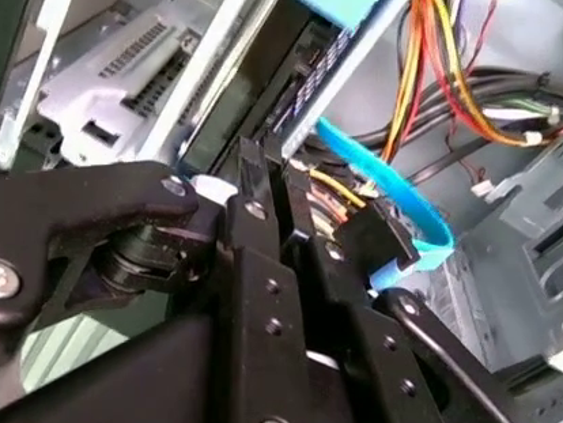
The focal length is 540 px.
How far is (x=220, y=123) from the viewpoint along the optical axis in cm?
16.8

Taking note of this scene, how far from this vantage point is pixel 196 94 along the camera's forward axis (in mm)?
167

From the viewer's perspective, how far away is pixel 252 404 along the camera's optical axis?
6.6 centimetres

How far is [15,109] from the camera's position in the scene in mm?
156

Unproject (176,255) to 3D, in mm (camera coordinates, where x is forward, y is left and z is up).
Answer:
(110, 22, -9)

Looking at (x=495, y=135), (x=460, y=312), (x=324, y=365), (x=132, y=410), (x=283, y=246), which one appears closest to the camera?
(x=132, y=410)

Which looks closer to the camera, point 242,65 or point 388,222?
point 388,222

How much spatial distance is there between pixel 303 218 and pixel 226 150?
49 mm

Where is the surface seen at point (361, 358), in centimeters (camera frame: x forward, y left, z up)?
(9.1, -1.3, -2.5)

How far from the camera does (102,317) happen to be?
18.8 cm

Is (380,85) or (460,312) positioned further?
(380,85)

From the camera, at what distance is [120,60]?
0.730ft

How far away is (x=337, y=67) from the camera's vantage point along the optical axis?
0.161 meters

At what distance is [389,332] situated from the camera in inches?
3.94

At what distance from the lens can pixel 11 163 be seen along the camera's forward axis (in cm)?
16.5

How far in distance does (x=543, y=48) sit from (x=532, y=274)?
0.386 feet

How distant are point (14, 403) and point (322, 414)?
4.5 centimetres

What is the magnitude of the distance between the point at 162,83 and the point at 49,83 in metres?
0.062

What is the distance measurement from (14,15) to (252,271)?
98 millimetres

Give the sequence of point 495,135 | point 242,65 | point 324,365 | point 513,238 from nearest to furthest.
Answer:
1. point 324,365
2. point 242,65
3. point 495,135
4. point 513,238

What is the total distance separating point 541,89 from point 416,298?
0.532ft

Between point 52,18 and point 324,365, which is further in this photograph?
point 52,18

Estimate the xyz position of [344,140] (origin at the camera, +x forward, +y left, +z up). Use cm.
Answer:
(21.4, -2.4, 2.7)
